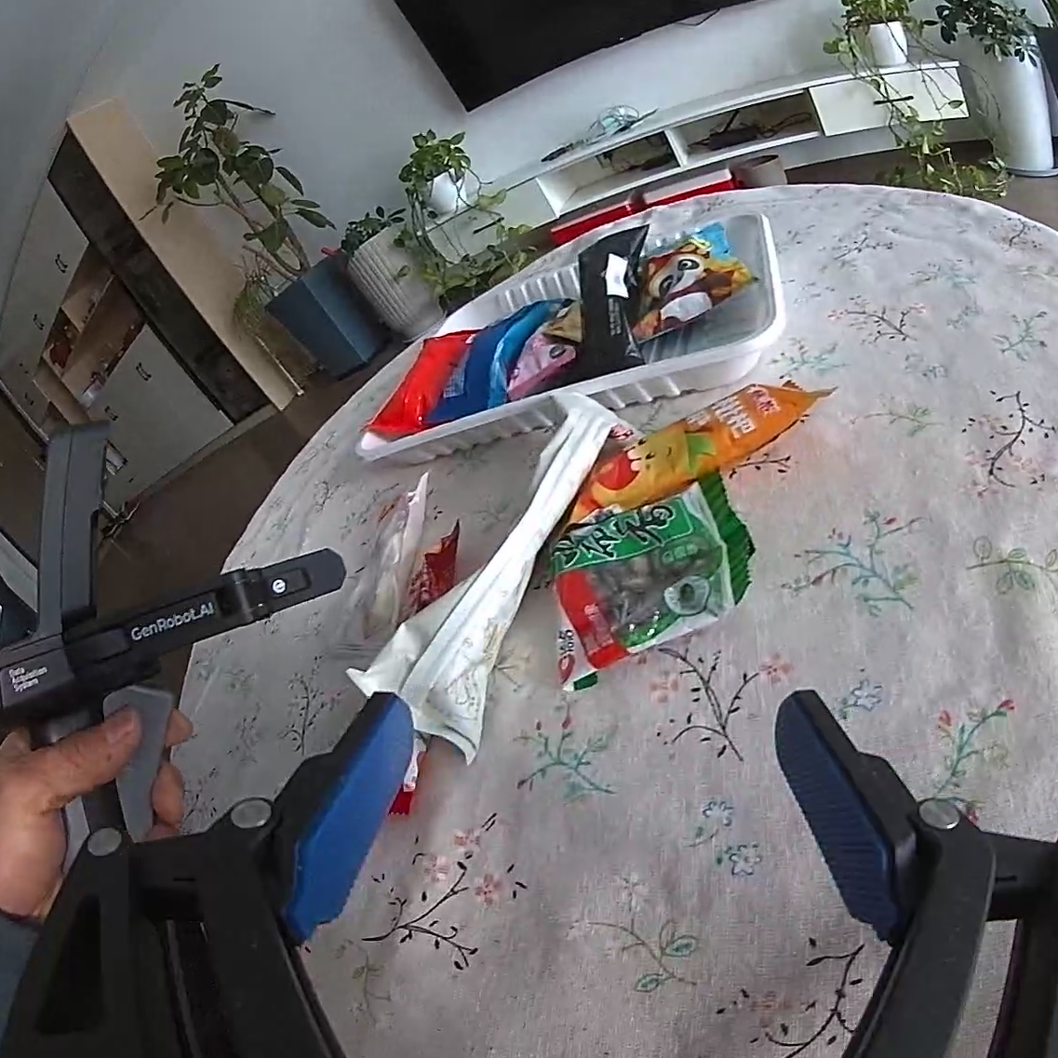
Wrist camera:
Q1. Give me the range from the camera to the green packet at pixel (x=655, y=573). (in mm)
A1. 197

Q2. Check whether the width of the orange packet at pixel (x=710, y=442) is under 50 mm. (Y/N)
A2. Y

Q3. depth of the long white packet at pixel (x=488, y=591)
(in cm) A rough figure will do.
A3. 19

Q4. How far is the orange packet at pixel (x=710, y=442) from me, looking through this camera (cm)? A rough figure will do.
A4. 21

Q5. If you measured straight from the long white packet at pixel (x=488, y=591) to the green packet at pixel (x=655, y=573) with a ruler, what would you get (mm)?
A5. 57

